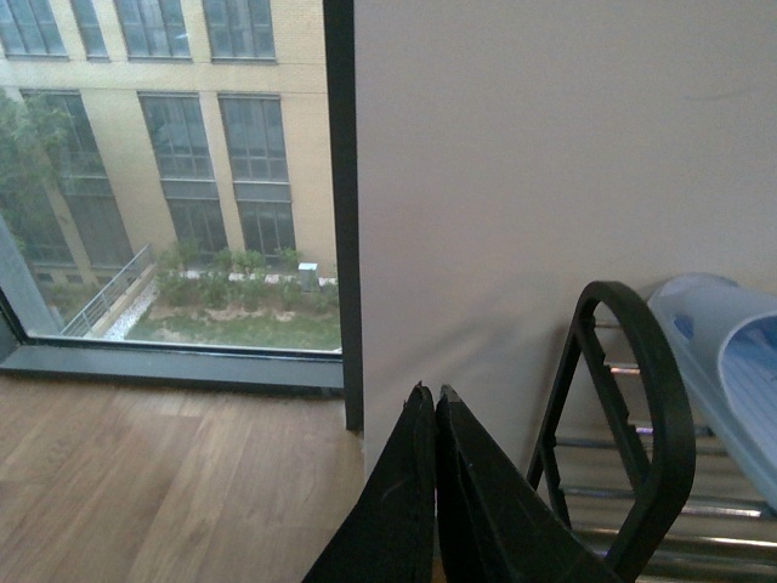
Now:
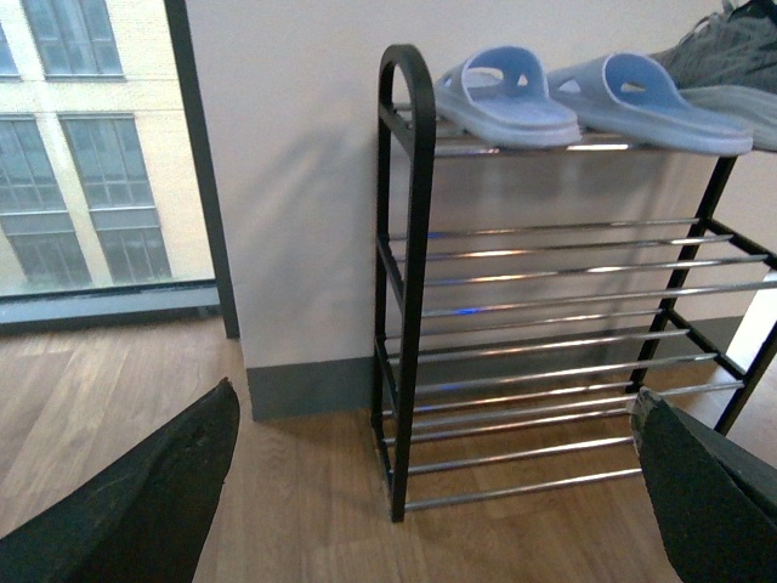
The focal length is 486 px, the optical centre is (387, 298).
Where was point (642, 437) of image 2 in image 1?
on the gripper
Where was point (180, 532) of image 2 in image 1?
on the gripper
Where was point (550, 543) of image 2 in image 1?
out of view
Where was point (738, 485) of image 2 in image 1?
on the gripper
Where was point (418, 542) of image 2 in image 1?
out of view
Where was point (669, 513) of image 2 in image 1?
on the gripper
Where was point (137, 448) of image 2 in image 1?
on the gripper
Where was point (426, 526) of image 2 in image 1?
out of view
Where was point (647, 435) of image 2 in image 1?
on the gripper
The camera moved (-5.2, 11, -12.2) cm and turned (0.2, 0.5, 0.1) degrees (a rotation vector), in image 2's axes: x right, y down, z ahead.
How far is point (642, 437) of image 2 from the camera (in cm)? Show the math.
Match in image 1: it moves with the camera, so can't triangulate
Depth ≈ 9.4 cm
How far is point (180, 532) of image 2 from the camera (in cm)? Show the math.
Match in image 1: it moves with the camera, so can't triangulate
Depth ≈ 7.8 cm
